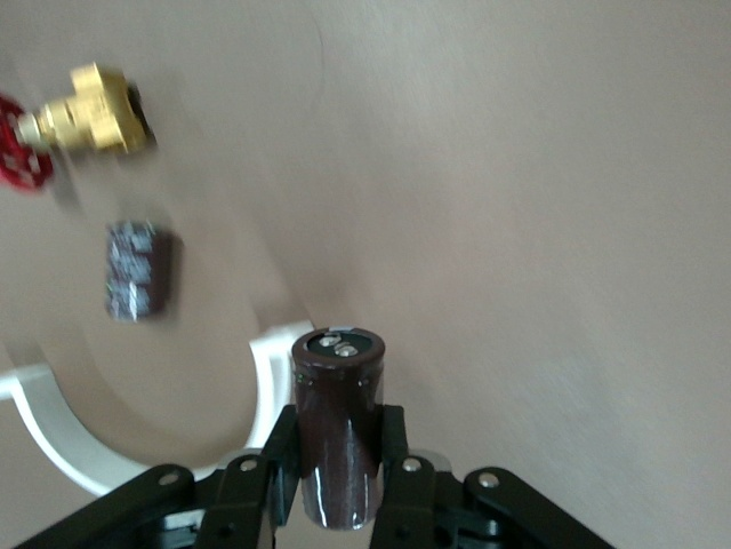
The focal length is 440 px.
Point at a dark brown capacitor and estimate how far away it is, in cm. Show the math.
Location: (338, 423)
Opposite edges: (299, 428), (380, 428)
Apparent size = 380 − 299 = 81 px
Actual size ≈ 2.6 cm
Depth = focal length × actual size ÷ apparent size = 440 × 2.6 ÷ 81 = 14.1 cm
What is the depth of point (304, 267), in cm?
23.4
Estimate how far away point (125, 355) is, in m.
0.263
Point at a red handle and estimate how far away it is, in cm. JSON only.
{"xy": [24, 164], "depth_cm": 22.3}
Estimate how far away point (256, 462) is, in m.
0.118
